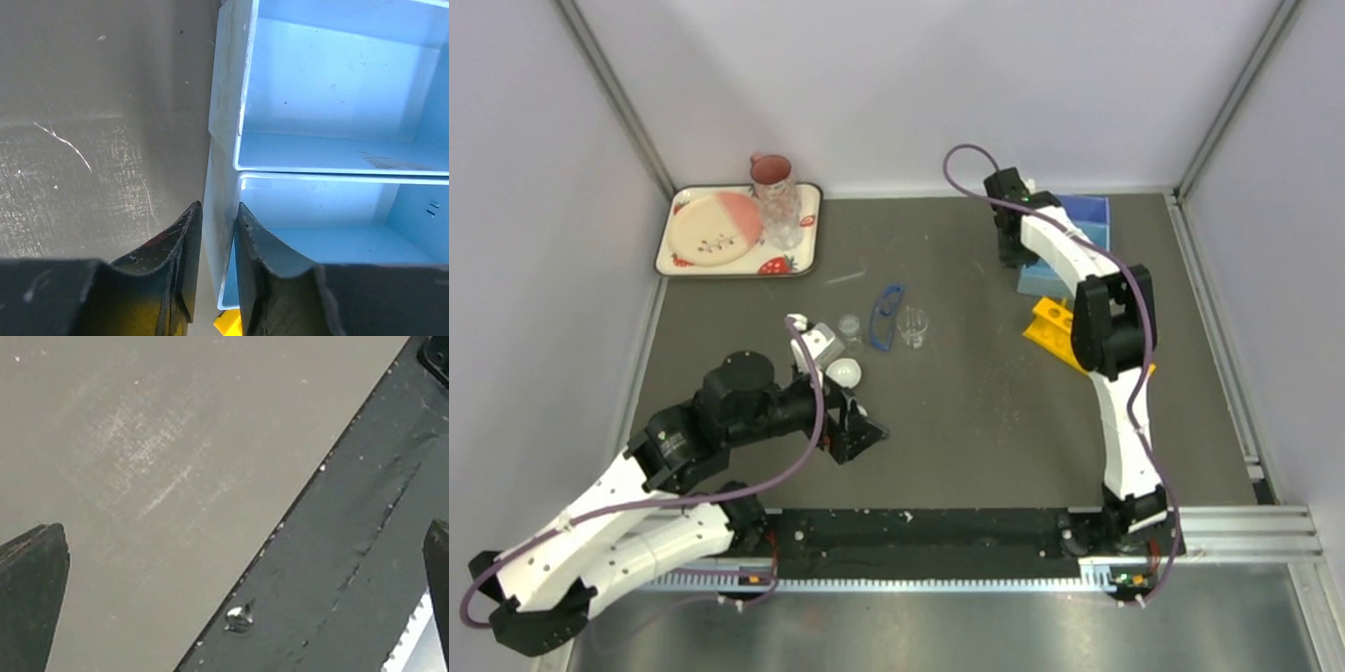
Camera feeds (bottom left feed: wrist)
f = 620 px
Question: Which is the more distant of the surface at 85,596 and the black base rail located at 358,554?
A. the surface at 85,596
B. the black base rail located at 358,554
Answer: B

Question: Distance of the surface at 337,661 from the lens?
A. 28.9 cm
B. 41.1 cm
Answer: B

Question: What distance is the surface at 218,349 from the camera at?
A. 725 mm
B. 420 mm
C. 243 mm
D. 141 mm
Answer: B

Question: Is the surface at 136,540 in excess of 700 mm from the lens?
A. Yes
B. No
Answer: B

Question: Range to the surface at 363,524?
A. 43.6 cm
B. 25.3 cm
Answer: A

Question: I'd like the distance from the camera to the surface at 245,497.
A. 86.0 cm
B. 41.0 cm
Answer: B

